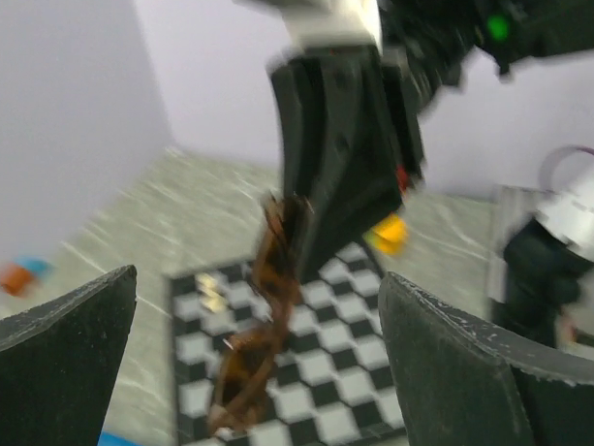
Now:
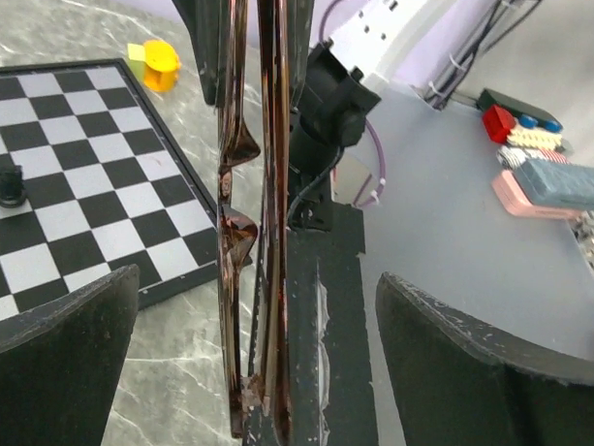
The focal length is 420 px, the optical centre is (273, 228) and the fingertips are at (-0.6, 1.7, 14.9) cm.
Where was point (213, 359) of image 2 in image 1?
out of view
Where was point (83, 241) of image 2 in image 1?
[333, 389]
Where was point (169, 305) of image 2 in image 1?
out of view
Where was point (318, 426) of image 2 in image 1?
out of view
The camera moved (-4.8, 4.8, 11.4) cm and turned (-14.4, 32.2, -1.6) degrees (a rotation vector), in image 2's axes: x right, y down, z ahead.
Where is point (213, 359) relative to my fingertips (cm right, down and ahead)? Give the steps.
In image 1: out of view, so can't triangulate
Depth by eye: about 35.9 cm
Right of the camera = (x - centre x) * depth / focal length = (213 - 273) * 35.9 / 420 = -5.1 cm
Down from the camera = (y - centre y) * depth / focal length = (359 - 228) * 35.9 / 420 = 11.2 cm
From the fingertips = (right, down, depth) - fingertips = (-5.1, 11.2, 35.9) - (-0.6, 1.7, 14.9) = (-4.5, 9.5, 21.0) cm
Would the fingertips close on that exact spot? no
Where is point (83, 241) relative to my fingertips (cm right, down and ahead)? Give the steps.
In image 1: (333, 389)
Lens distortion: small
With the camera's turn undone = (333, 389) rotated by (14.4, -32.2, 1.6) degrees = (85, 280)
Parallax in y = 280 - 241 = 39 px
Pixels from centre = 280 - 228 = 52 px
Depth = (focal length * move down - pixels from centre * move ahead) / parallax = (420 * 4.8 - 52 * 11.4) / 39 = (2016 - 592.8) / 39 = 1423.2 / 39 = 36.5 cm
Right of the camera = (x - centre x) * depth / focal length = (83 - 273) * 36.5 / 420 = -16.5 cm
Down from the camera = (y - centre y) * depth / focal length = (241 - 228) * 36.5 / 420 = 1.1 cm
From the fingertips = (right, down, depth) - fingertips = (-16.5, 1.1, 36.5) - (-0.6, 1.7, 14.9) = (-15.9, -0.6, 21.6) cm
Would the fingertips close on that exact spot? no
